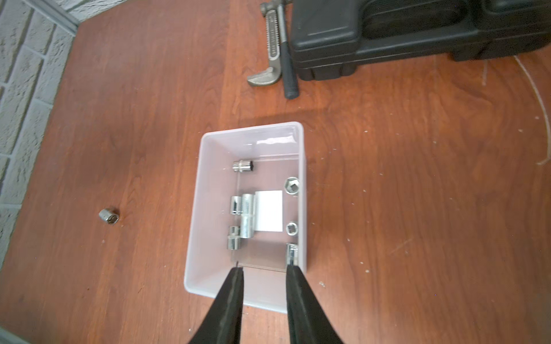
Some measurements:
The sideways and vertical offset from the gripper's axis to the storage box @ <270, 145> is 0.1 in to the right and 0.5 in up.
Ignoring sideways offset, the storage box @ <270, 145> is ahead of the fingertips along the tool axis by 5.6 in.
